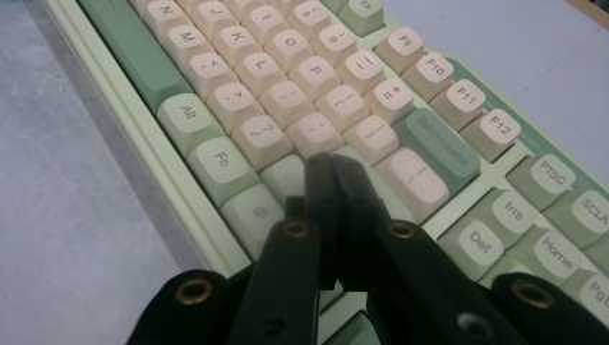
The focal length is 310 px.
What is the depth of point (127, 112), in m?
0.12
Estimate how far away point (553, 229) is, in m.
0.12
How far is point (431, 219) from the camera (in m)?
0.12
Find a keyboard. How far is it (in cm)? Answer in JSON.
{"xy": [273, 65], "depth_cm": 13.3}
